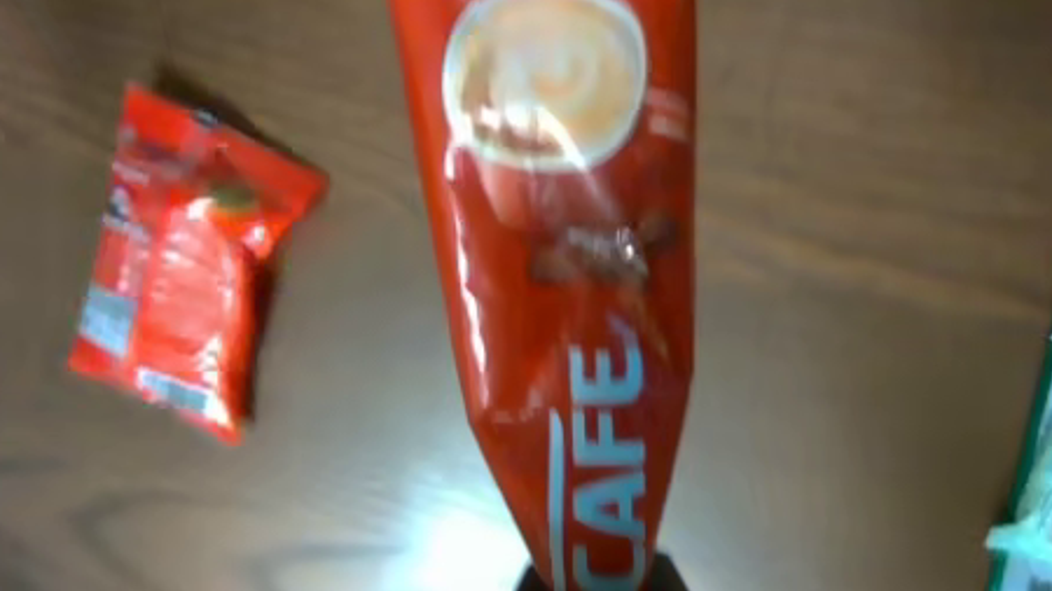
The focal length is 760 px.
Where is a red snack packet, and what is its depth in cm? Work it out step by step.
Pixel: (209, 195)
Endpoints: (140, 393), (228, 129)
Apparent size = √((228 - 140)² + (393 - 129)²) = 278 px
Physical size ≈ 14.9 cm
Depth = focal length · physical size / apparent size = 760 · 14.9 / 278 = 40.7 cm
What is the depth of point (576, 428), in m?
0.073
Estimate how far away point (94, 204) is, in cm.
43.0
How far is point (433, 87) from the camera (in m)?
0.069
